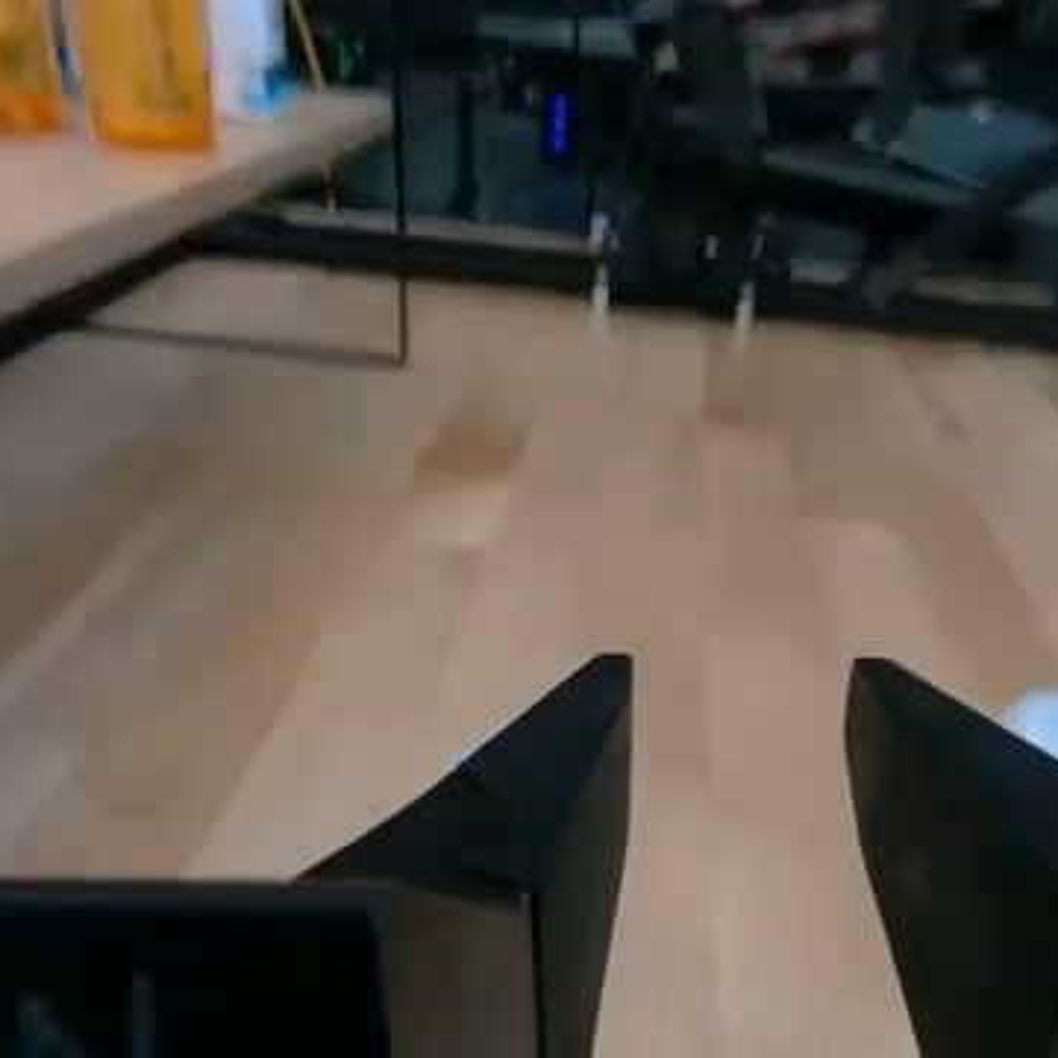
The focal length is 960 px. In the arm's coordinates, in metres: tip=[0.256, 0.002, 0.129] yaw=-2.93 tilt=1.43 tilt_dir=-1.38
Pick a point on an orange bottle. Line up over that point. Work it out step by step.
Orange bottle: pixel (130, 69)
Where the gripper would land: below the image
Gap right in the image ~ -0.195 m
Gap up in the image ~ 0.265 m
Image right, in the arm's axes = (cos(yaw), sin(yaw)) = (cos(-2.93), sin(-2.93)) = (-0.978, -0.210)
Image up, in the arm's axes = (-sin(yaw), cos(yaw)) = (0.210, -0.978)
Move = gap right * image right + gap up * image up = -0.195 * (-0.978, -0.210) + 0.265 * (0.210, -0.978) = (0.246, -0.218) m
Goal = tip + move = (0.256, 0.002) + (0.246, -0.218) = (0.502, -0.216) m
Distance to move = sqrt(0.246**2 + (-0.218)**2) = 0.329 m
Lined up before the move (within 0.02 m)? 0.329 >= 0.02, so no
